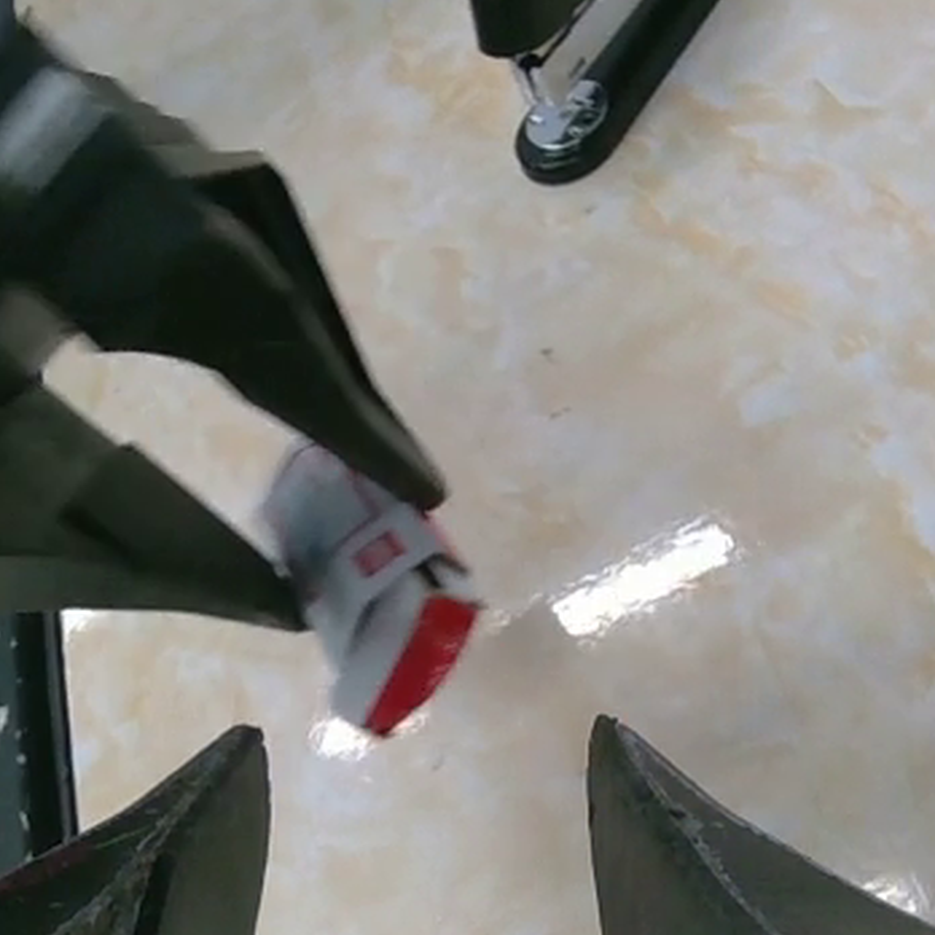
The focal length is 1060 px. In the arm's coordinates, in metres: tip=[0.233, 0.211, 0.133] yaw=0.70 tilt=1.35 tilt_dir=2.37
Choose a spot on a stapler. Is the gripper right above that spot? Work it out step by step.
Stapler: at (592, 28)
Going straight down, the gripper lands at: (645, 903)
Gap right in the image ≈ 0.014 m, after correcting for the viewing angle (in raw pixels, the point is left of the landing spot)
Gap up in the image ≈ 0.262 m
Image right, in the arm's axes = (cos(yaw), sin(yaw)) = (cos(0.70), sin(0.70)) = (0.765, 0.644)
Image up, in the arm's axes = (-sin(yaw), cos(yaw)) = (-0.644, 0.765)
Move = gap right × image right + gap up × image up = 0.014 × (0.765, 0.644) + 0.262 × (-0.644, 0.765) = (-0.158, 0.209) m
New position = tip + move = (0.233, 0.211) + (-0.158, 0.209) = (0.075, 0.420) m
Distance to move = √((-0.158)² + 0.209²) = 0.262 m
Lined up (within 0.02 m)? 0.262 ≥ 0.02, so no
